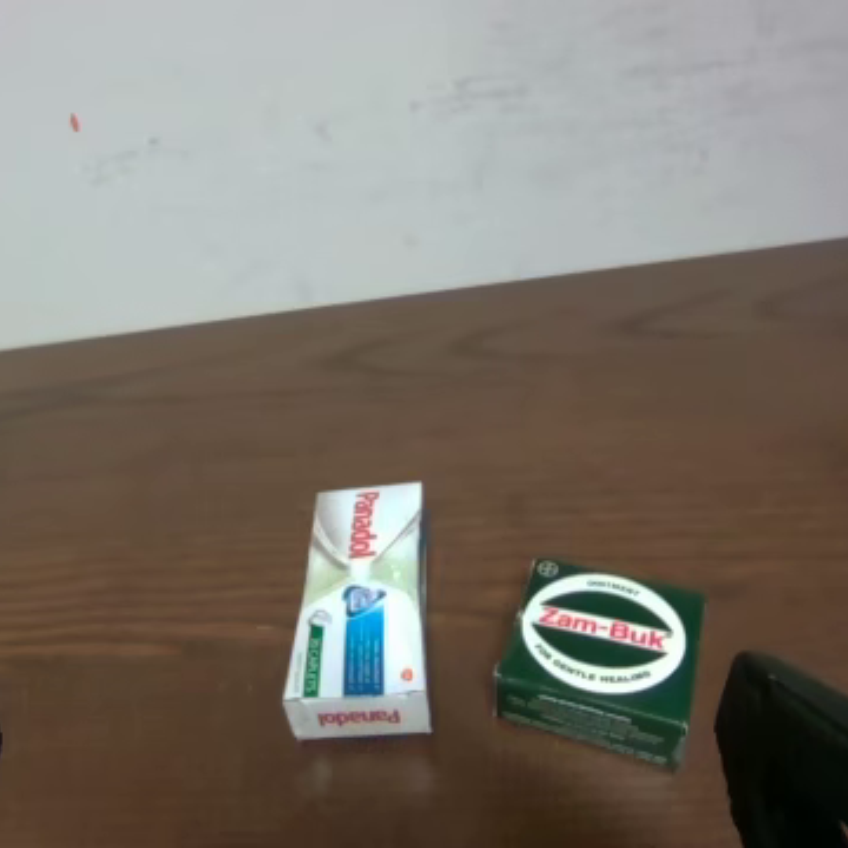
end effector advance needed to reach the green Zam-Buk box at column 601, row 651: 13.3 cm
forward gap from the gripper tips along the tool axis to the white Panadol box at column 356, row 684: 13.0 cm
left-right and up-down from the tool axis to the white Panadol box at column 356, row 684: right 0.8 cm, down 12.7 cm
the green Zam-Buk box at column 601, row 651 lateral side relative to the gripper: right
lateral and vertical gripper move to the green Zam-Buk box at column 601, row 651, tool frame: right 9.3 cm, down 11.4 cm
